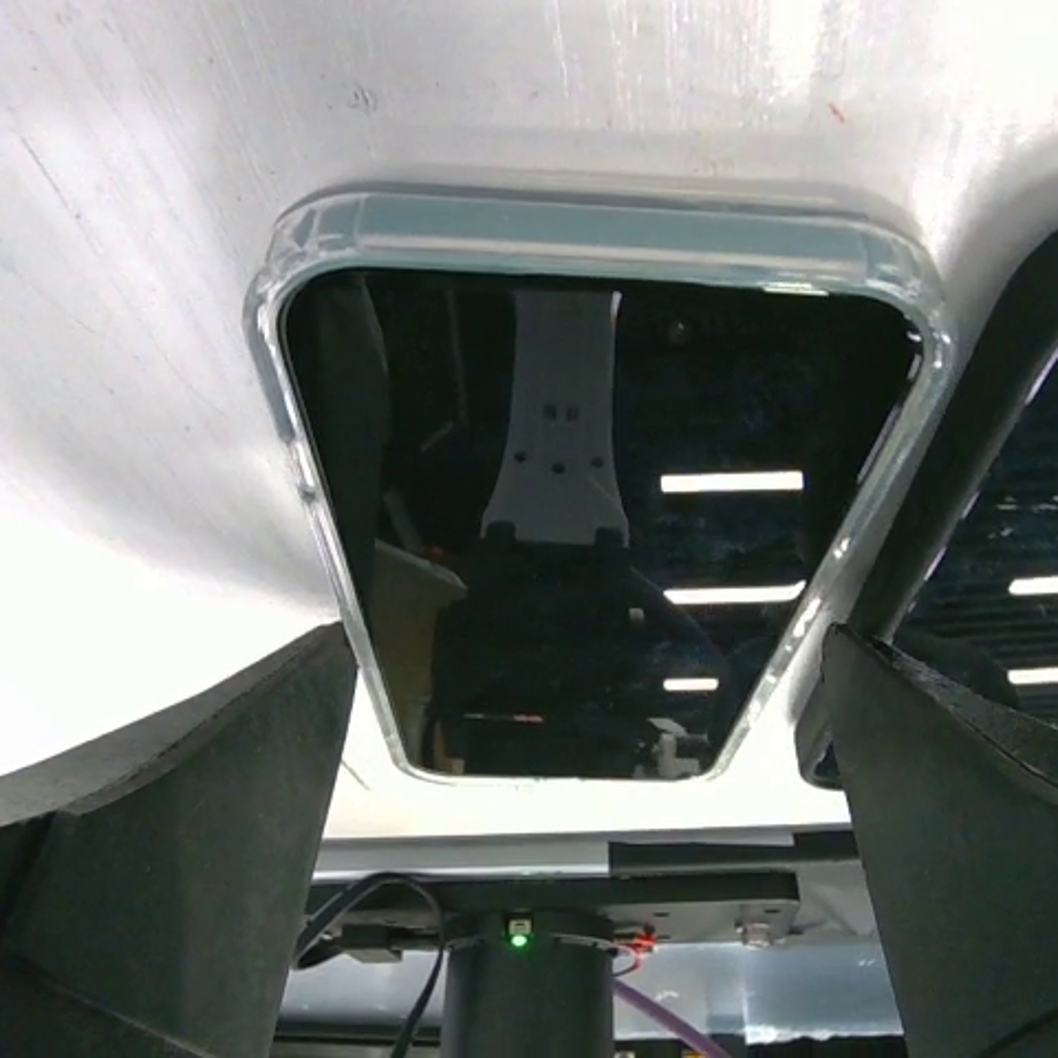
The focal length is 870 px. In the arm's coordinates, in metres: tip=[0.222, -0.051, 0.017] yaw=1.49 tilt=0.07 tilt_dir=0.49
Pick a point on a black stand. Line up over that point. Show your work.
Black stand: pixel (536, 1001)
Going straight down, the gripper lands at: (588, 642)
Gap right in the image ≈ -0.021 m
Gap up in the image ≈ -0.199 m
Image right, in the arm's axes = (cos(yaw), sin(yaw)) = (cos(1.49), sin(1.49)) = (0.081, 0.997)
Image up, in the arm's axes = (-sin(yaw), cos(yaw)) = (-0.997, 0.081)
Move = gap right × image right + gap up × image up = -0.021 × (0.081, 0.997) + (-0.199) × (-0.997, 0.081) = (0.197, -0.037) m
Target = tip + move = (0.222, -0.051) + (0.197, -0.037) = (0.419, -0.088) m
Distance to move = √(0.197² + (-0.037)²) = 0.200 m
Lined up before the move (within 0.02 m)? 0.200 ≥ 0.02, so no
